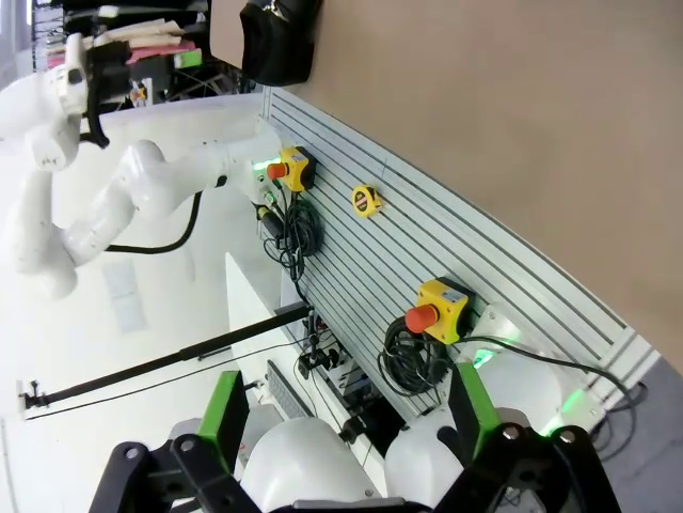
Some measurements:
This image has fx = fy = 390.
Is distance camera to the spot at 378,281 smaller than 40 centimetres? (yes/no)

No.

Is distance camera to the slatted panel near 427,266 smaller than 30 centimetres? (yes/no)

No.

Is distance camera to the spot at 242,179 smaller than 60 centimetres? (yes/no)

No.

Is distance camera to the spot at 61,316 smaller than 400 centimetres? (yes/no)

Yes.

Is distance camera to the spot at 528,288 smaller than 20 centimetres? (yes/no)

No.

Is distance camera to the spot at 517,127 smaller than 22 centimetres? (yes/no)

No.

